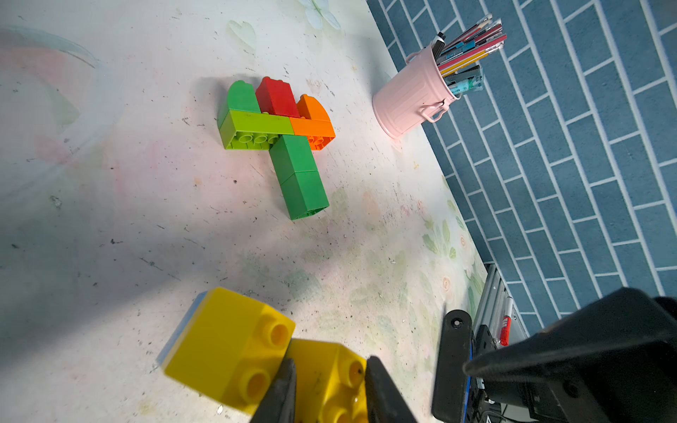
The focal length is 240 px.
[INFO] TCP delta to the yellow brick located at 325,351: left 2 millimetres, up 11 millimetres, back 5 millimetres
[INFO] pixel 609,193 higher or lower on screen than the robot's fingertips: higher
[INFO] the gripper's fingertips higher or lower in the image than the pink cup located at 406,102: lower
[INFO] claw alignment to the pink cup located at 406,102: right 128 millimetres, up 84 millimetres
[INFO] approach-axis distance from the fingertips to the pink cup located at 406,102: 381 millimetres
